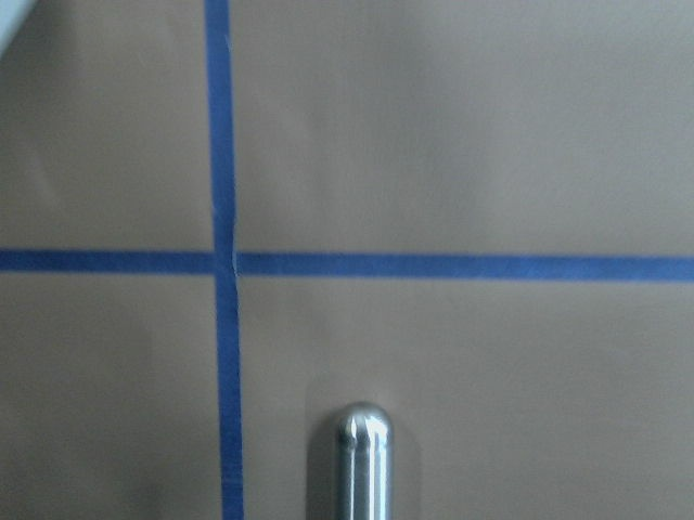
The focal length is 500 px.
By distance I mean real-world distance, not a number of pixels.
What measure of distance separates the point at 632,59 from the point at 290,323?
0.162 meters

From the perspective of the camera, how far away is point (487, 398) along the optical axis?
20.1 centimetres

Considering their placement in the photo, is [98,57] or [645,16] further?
[98,57]

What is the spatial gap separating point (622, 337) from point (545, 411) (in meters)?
0.041

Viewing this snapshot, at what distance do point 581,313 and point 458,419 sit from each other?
64 mm

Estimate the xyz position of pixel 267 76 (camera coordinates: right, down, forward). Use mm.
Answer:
(-31, -72, 194)

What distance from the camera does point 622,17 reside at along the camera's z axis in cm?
17.9

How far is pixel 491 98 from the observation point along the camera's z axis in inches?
7.38

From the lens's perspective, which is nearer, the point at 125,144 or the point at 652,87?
the point at 652,87

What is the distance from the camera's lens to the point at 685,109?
18.1 cm

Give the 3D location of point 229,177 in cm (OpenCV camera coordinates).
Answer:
(-4.7, -3.4, 20.1)

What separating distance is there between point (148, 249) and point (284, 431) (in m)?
0.095

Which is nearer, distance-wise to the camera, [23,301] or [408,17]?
[408,17]

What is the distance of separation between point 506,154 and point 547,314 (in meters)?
0.063

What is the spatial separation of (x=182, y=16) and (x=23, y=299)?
136 mm

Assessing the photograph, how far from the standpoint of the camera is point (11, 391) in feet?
0.726

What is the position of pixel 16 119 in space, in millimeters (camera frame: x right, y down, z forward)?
(-136, -59, 207)

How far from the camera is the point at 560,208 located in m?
0.190

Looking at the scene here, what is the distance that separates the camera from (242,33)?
7.61 inches

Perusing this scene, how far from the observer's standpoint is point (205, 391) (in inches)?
8.36

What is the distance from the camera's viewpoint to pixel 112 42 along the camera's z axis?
0.199 metres
